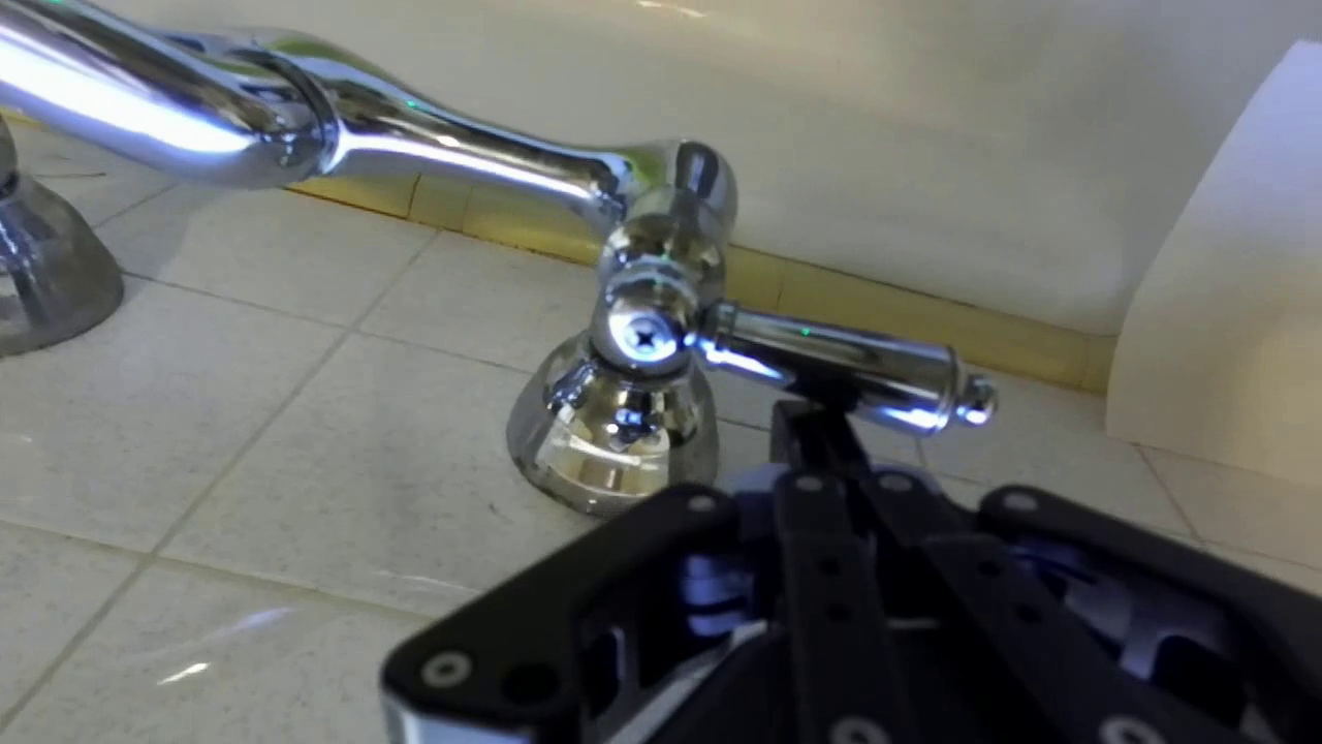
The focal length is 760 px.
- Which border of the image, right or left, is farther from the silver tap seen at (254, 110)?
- right
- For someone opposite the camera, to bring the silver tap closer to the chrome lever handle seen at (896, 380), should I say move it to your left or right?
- left
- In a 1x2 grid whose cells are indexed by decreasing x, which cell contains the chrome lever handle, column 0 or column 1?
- column 0
